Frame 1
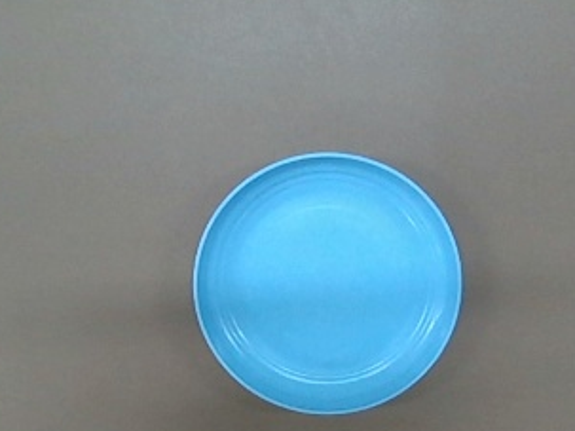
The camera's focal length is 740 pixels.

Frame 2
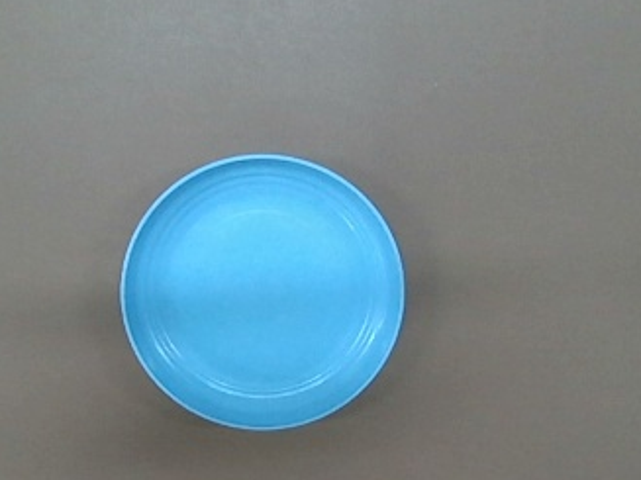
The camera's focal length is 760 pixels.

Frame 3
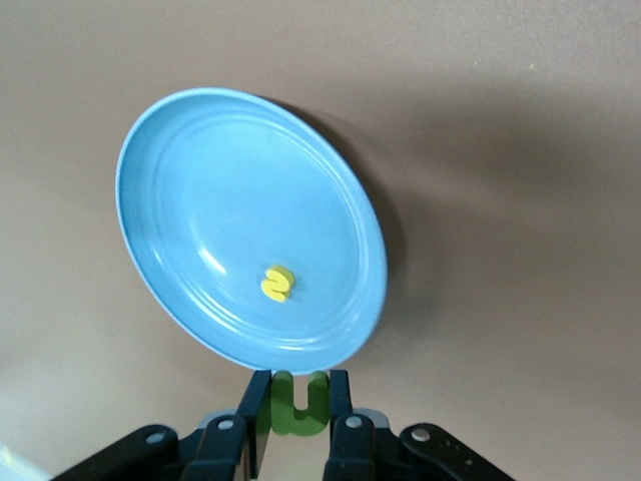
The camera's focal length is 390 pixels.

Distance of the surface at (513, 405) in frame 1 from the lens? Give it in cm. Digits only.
56.9
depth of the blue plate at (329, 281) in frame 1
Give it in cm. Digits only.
55.6
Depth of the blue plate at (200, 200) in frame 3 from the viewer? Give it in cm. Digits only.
26.4
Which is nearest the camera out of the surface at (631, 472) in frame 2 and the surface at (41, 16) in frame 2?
surface at (41, 16) in frame 2
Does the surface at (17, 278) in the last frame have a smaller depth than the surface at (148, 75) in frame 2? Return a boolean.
True
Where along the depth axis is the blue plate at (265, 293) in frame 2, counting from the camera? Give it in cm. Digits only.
54.5
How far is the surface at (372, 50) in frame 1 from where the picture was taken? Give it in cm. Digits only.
54.1
